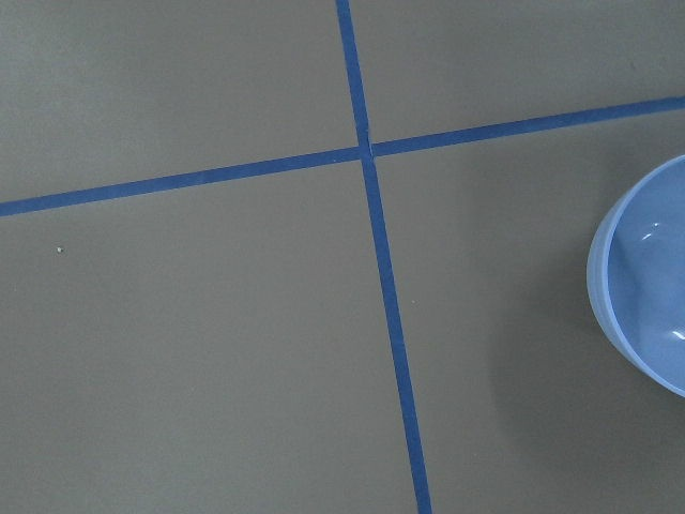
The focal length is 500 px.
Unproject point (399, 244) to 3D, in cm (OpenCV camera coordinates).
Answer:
(4.2, -1.1, 36.3)

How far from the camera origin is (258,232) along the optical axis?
0.365 meters

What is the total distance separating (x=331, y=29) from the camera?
37.2cm

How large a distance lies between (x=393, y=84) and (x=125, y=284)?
0.247 m

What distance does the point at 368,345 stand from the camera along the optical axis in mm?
359

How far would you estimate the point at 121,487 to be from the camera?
35.7 centimetres

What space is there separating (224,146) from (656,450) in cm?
38.2

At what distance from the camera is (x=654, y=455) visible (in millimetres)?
352

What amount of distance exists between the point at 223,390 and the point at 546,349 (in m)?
0.235

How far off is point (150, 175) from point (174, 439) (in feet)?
0.637

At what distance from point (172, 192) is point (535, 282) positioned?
0.274m

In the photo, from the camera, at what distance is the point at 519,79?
1.206 ft

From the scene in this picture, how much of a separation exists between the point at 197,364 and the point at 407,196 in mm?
196

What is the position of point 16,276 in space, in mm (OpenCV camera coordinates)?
(-241, 13, 366)

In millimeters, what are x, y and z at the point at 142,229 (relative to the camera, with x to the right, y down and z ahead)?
(-147, -22, 366)

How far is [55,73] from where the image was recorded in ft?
1.226

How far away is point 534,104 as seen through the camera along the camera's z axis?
366 mm

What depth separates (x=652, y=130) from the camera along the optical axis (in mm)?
364
